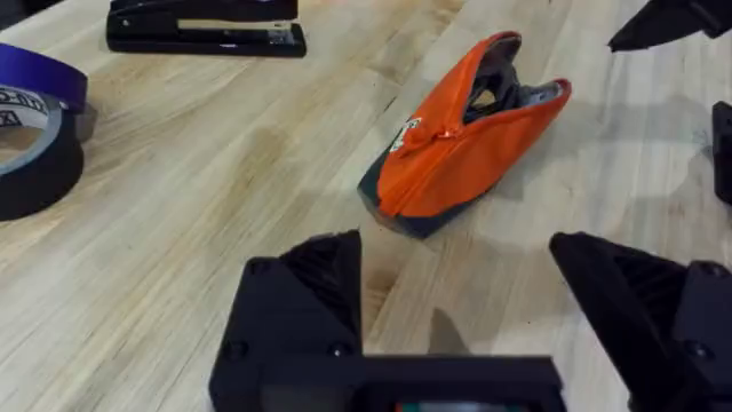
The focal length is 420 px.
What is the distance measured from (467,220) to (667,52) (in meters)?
0.53

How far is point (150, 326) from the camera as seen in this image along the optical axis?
0.897 ft

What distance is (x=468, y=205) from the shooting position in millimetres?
392

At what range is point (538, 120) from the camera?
1.164 ft

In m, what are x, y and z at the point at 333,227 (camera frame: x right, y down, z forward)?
(-0.024, 0.014, 0.345)

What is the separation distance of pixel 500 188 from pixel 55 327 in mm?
376

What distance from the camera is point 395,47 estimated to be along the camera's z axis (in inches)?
19.21

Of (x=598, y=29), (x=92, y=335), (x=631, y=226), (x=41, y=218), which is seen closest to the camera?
(x=92, y=335)

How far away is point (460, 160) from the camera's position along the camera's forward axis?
323mm

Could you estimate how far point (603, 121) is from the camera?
0.52 m

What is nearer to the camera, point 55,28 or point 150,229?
point 150,229

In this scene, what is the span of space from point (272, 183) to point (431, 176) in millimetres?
134

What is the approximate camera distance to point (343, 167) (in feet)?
1.25

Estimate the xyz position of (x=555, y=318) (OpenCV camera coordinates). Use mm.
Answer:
(163, 92, 353)

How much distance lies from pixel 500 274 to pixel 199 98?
31.1cm

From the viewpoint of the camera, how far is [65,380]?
0.25 meters

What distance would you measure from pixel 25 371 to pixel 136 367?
59mm

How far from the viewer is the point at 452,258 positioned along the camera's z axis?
0.36 meters

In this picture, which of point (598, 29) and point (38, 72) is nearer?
point (38, 72)

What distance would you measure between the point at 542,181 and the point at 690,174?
8.70 inches

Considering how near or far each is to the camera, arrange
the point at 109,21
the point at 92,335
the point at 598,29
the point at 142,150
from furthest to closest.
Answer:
the point at 598,29
the point at 109,21
the point at 142,150
the point at 92,335

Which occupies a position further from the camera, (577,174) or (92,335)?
(577,174)

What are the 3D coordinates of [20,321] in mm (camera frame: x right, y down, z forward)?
(-212, 68, 258)
